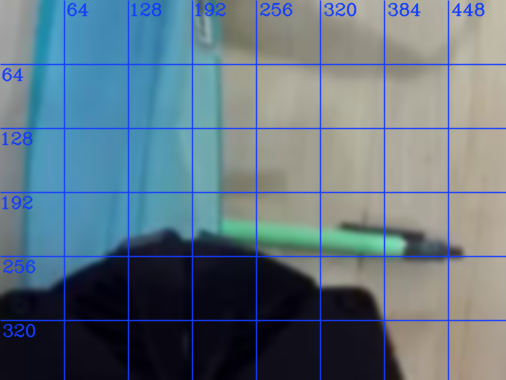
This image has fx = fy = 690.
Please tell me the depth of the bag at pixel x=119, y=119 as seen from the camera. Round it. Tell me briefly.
The depth is 10 inches.
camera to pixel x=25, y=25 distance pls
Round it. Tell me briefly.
It's about 12 inches away.
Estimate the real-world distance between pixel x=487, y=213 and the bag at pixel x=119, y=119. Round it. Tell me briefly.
My estimate is 9 inches.
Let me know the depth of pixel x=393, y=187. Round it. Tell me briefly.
Close to 14 inches.
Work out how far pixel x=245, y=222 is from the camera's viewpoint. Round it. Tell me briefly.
Depth: 13 inches.
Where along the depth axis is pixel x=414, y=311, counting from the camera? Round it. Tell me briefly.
It's roughly 14 inches from the lens.
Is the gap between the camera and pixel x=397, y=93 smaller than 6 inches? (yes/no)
no
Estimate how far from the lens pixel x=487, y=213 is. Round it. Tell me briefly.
That's 15 inches.
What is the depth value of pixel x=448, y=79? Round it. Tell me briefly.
15 inches from the camera.
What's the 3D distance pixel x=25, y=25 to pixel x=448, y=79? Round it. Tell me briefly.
Around 9 inches, point to point.
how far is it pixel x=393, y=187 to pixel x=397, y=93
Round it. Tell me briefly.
Approximately 2 inches.
